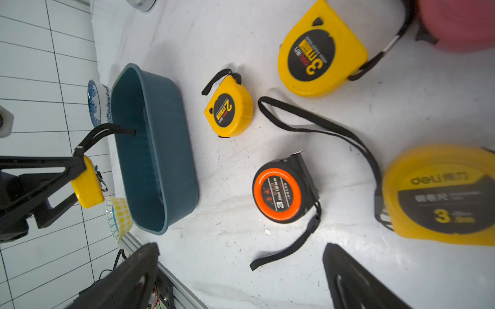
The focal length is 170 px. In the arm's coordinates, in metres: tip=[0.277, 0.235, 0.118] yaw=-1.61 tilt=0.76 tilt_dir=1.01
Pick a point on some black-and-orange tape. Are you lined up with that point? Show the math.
Black-and-orange tape: at (284, 187)
Spot straight below the gripper: (293, 211)
Error right in the picture ≈ -0.010 m
Error up in the picture ≈ 0.018 m
Picture right, in the arm's axes = (cos(yaw), sin(yaw)) = (cos(-1.61), sin(-1.61)) = (-0.039, -0.999)
Picture up, in the arm's axes = (-sin(yaw), cos(yaw)) = (0.999, -0.039)
Move = error right × picture right + error up × picture up = -0.010 × (-0.039, -0.999) + 0.018 × (0.999, -0.039) = (0.018, 0.009) m
Target = tip + move = (0.277, 0.235) + (0.018, 0.009) = (0.295, 0.244) m
Distance to move = √(0.018² + 0.009²) = 0.02012 m
Lined up (within 0.02 m)? 0.02012 ≥ 0.02, so no
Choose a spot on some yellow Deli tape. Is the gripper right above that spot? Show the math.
Yellow Deli tape: at (439, 195)
Spot straight below the gripper: (293, 211)
Error right in the picture ≈ 0.082 m
Error up in the picture ≈ 0.029 m
Picture right, in the arm's axes = (cos(yaw), sin(yaw)) = (cos(-1.61), sin(-1.61)) = (-0.039, -0.999)
Picture up, in the arm's axes = (-sin(yaw), cos(yaw)) = (0.999, -0.039)
Move = error right × picture right + error up × picture up = 0.082 × (-0.039, -0.999) + 0.029 × (0.999, -0.039) = (0.026, -0.083) m
Target = tip + move = (0.277, 0.235) + (0.026, -0.083) = (0.303, 0.152) m
Distance to move = √(0.026² + (-0.083)²) = 0.087 m
Lined up (within 0.02 m)? 0.087 ≥ 0.02, so no
